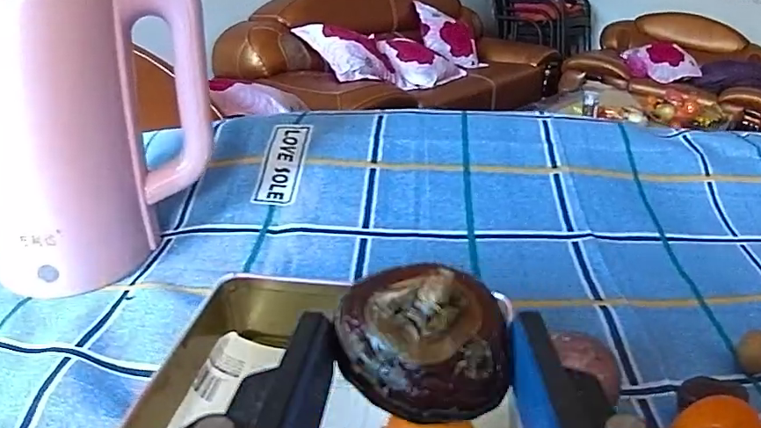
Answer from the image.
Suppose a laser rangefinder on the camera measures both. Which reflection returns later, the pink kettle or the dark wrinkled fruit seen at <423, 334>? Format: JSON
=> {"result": "the pink kettle"}
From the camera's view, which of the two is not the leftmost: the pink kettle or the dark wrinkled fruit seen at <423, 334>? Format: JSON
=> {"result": "the dark wrinkled fruit"}
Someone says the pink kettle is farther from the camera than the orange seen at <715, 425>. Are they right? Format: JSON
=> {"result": "yes"}
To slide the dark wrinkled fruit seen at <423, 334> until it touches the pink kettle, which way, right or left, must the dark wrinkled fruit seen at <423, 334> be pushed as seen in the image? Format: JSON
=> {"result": "left"}
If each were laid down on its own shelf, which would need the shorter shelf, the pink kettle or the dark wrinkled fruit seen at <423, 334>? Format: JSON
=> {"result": "the dark wrinkled fruit"}
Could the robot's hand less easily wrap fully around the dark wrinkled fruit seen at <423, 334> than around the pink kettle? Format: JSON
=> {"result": "no"}
